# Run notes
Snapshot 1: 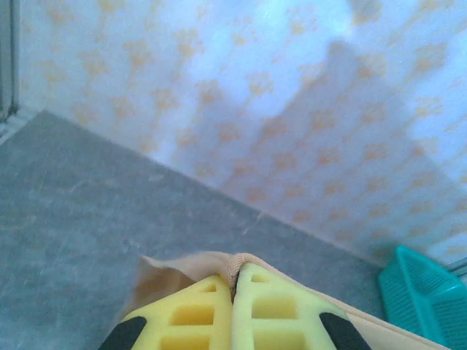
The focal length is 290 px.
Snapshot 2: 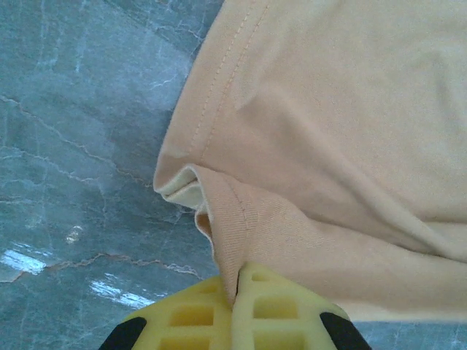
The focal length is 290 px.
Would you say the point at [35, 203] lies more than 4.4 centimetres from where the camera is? yes
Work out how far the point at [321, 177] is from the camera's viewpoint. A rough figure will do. 14 centimetres
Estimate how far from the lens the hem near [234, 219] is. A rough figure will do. 10 centimetres
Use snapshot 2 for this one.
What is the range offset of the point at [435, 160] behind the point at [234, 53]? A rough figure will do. 4 centimetres
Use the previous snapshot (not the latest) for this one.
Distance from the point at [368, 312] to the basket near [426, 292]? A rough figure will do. 26 centimetres
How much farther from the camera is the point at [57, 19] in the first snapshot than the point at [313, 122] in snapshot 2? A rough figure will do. 35 centimetres
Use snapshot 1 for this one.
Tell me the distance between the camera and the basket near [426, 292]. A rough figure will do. 82 centimetres
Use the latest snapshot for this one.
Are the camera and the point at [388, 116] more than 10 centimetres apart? yes
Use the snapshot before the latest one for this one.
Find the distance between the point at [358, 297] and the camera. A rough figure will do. 71 centimetres
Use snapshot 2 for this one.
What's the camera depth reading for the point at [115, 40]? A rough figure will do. 11 centimetres
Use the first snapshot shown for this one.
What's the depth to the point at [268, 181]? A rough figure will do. 68 centimetres
